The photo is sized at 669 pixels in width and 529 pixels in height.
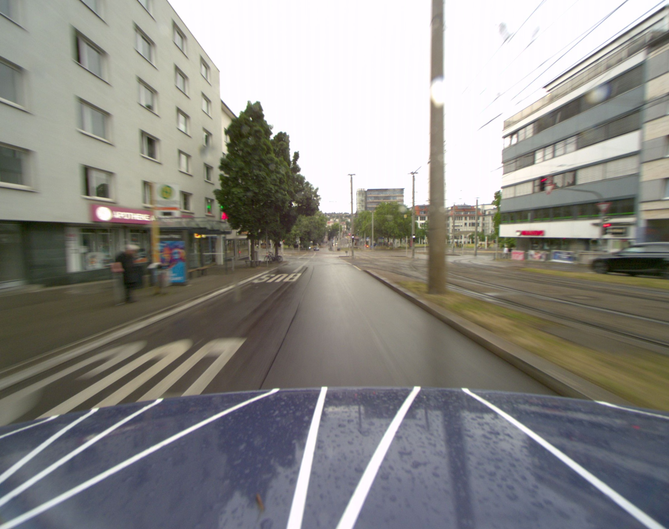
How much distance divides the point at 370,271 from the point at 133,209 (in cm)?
1303

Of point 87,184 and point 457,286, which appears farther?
point 87,184

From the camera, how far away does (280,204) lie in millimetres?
19519

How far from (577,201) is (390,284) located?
24716 mm

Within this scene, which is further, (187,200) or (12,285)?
(187,200)

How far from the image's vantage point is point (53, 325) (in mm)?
5600

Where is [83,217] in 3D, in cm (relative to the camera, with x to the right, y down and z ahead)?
(-1025, -192, 1073)

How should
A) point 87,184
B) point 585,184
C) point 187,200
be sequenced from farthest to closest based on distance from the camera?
1. point 585,184
2. point 187,200
3. point 87,184

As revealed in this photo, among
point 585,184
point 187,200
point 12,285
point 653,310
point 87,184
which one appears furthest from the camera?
point 585,184

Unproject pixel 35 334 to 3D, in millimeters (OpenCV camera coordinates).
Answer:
(-5620, 1301, 5009)

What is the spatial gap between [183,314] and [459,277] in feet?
40.6

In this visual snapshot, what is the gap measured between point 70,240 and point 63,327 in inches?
320

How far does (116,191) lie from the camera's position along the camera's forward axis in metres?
12.3

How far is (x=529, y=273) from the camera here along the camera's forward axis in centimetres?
1549

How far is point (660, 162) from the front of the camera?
61.3 ft

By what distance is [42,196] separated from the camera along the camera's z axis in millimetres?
9150

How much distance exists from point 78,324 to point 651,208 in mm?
30695

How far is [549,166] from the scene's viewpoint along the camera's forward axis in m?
27.7

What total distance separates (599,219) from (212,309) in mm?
29800

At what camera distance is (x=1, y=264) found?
30.4 feet

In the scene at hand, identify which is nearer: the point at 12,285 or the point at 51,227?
the point at 12,285

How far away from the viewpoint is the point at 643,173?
1969 cm

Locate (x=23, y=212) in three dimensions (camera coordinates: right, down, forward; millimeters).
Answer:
(-10314, -1717, 8606)
